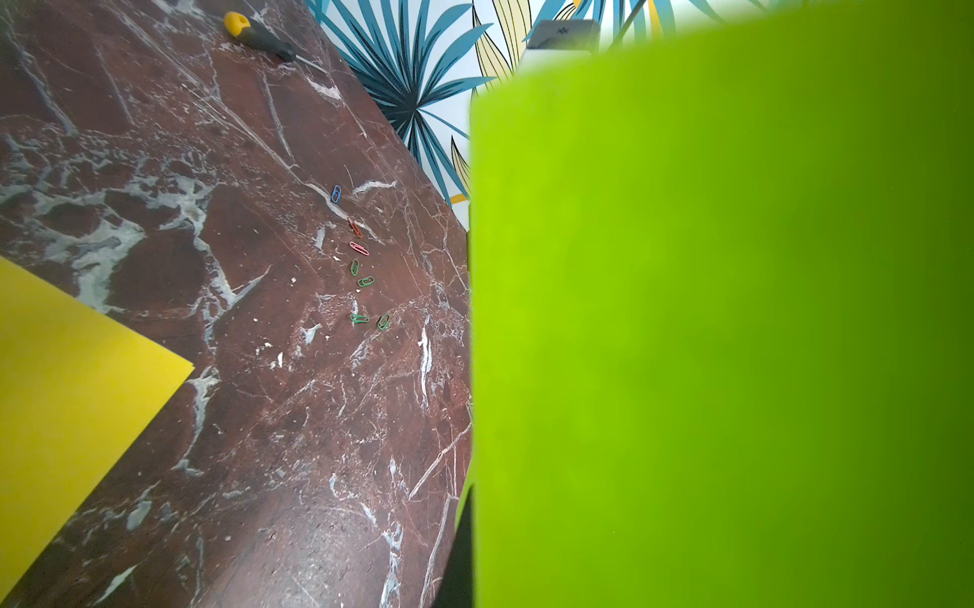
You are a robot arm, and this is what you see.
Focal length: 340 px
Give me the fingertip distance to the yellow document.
Something like 0.238 metres.
